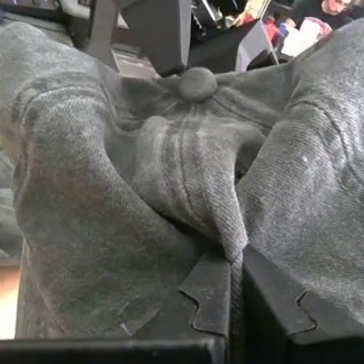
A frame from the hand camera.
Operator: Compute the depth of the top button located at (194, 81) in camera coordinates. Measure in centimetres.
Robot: It's about 13.6 cm away.
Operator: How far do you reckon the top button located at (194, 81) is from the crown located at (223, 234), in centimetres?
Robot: It's about 6.7 cm.
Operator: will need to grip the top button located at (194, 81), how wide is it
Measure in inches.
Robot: About 0.6 in.
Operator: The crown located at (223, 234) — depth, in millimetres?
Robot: That's 97 mm.
